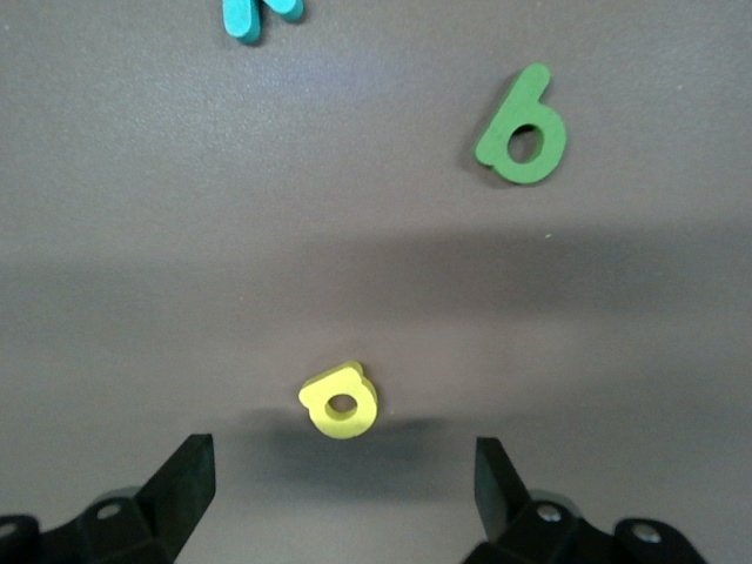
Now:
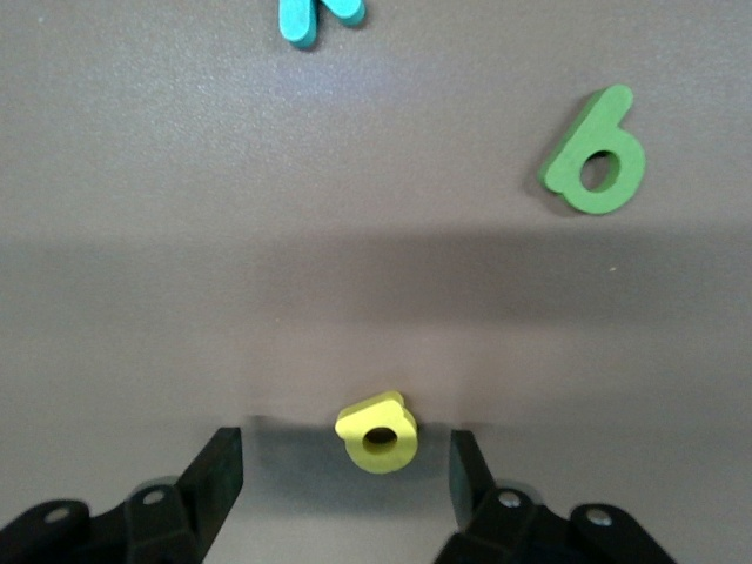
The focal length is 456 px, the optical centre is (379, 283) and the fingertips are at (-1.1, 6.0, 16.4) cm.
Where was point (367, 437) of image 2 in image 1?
[329, 404]
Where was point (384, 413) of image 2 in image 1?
[343, 380]
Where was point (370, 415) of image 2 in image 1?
[330, 383]
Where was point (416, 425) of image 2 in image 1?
[376, 393]
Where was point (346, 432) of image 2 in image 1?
[309, 401]
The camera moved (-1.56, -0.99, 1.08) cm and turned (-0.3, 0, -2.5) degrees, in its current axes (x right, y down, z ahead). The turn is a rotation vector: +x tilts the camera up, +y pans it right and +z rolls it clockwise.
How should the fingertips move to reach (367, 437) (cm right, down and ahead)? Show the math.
Same point in image 1: (329, 404)
Lens distortion: small
With the camera's turn undone = (329, 404) rotated by (0.3, 0, 2.5) degrees = (324, 399)
Shift in x = 324 − 367 = -43 px
Pixels from centre = 324 − 379 = -55 px
Depth = (focal length × move right − pixels from centre × move ahead) / shift = (456 × (-1.56) − (-55) × 1.08) / (-43) = (-711.36 − (-59.4)) / (-43) = -651.96 / (-43) = 15.2 cm
Right of the camera = (x − centre x) × depth / focal length = (367 − 379) × 15.2 / 456 = -0.4 cm
Down from the camera = (y − centre y) × depth / focal length = (437 − 283) × 15.2 / 456 = 5.1 cm
Offset = (right, down, depth) − fingertips = (-0.4, 5.1, 15.2) − (-1.1, 6.0, 16.4) = (0.7, -0.9, -1.2) cm
Between the fingers? yes
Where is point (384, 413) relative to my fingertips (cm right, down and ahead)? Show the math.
Same point in image 1: (343, 380)
Lens distortion: small
With the camera's turn undone = (343, 380) rotated by (0.3, 0, 2.5) degrees = (339, 376)
Shift in x = 339 − 384 = -45 px
Pixels from centre = 339 − 379 = -40 px
Depth = (focal length × move right − pixels from centre × move ahead) / shift = (456 × (-1.56) − (-40) × 1.08) / (-45) = (-711.36 − (-43.2)) / (-45) = -668.16 / (-45) = 14.8 cm
Right of the camera = (x − centre x) × depth / focal length = (384 − 379) × 14.8 / 456 = 0.2 cm
Down from the camera = (y − centre y) × depth / focal length = (413 − 283) × 14.8 / 456 = 4.2 cm
Offset = (right, down, depth) − fingertips = (0.2, 4.2, 14.8) − (-1.1, 6.0, 16.4) = (1.3, -1.8, -1.6) cm
Between the fingers? no
